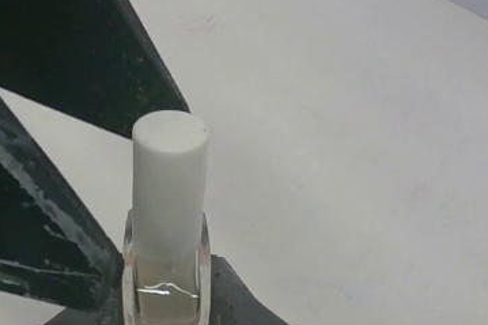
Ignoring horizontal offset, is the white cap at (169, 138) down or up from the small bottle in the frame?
up
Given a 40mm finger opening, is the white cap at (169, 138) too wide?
nope
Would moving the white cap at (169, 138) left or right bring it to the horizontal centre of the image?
right
